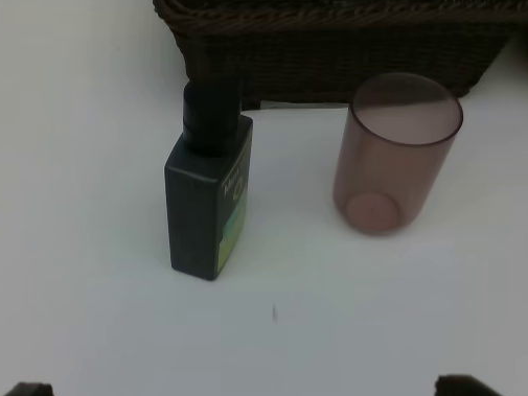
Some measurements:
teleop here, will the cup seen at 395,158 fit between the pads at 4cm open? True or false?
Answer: false
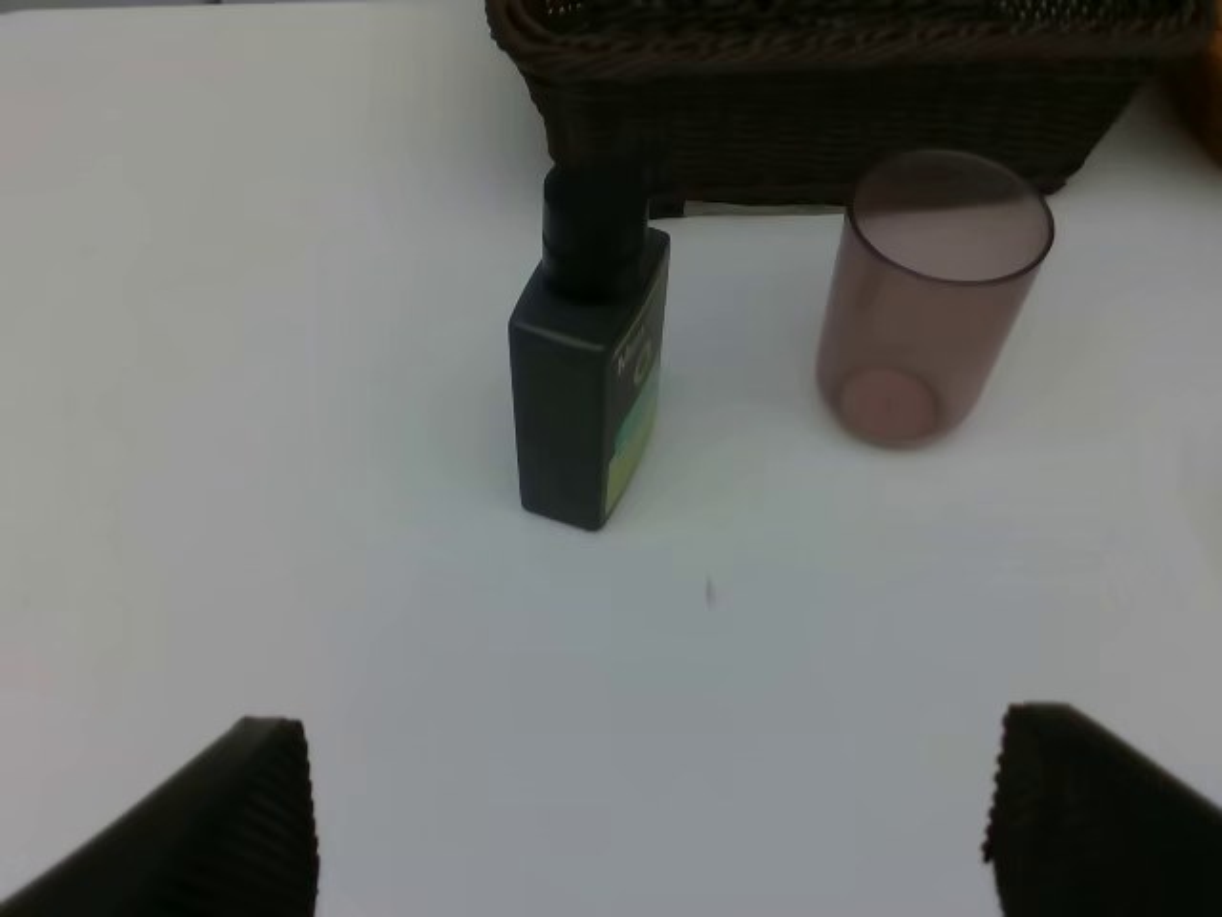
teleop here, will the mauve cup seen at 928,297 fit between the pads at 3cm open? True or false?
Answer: false
